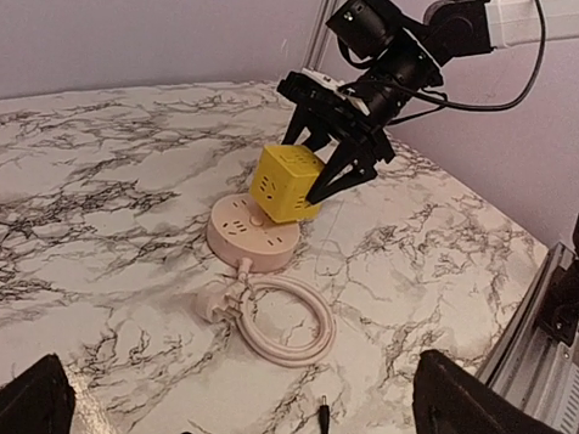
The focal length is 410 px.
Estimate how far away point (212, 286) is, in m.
0.384
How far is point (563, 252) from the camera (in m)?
0.608
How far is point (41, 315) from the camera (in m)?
0.309
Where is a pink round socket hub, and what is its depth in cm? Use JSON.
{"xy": [242, 232], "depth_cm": 42.7}
